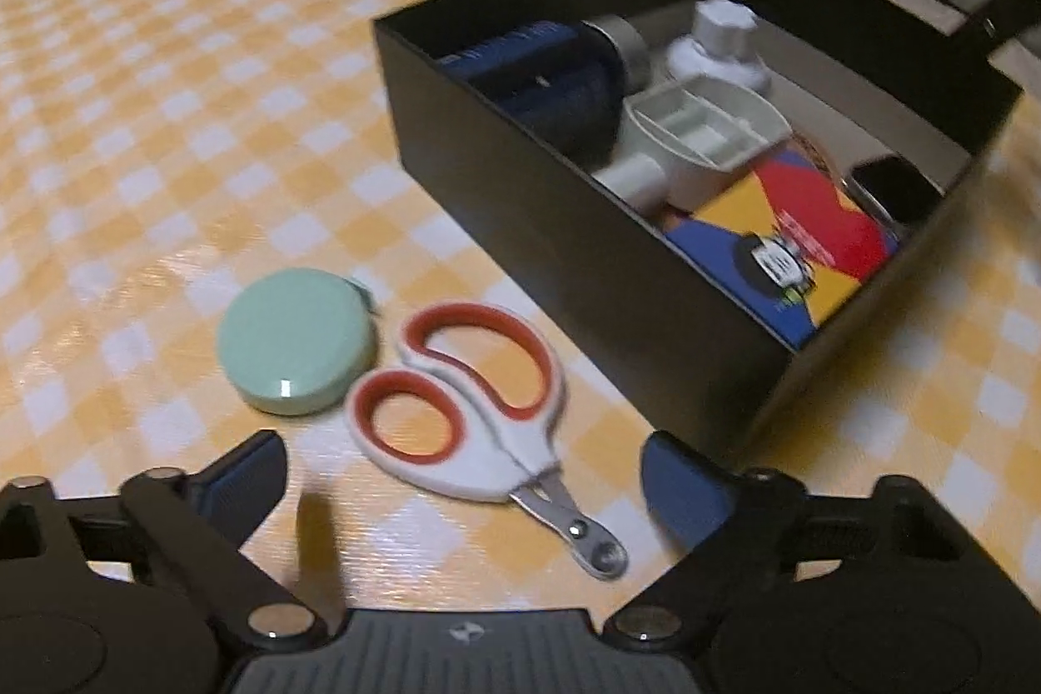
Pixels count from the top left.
In this photo, which way must the mint round case seen at (296, 342) travel vertically to reach the black box seen at (549, 204): up or down?

Up.

To get to the mint round case seen at (296, 342), must the black box seen at (549, 204) move right or left in the picture?

Left.

In this gripper camera view, is the mint round case seen at (296, 342) too wide to fit between fingers that open to 10 centimetres?

No.

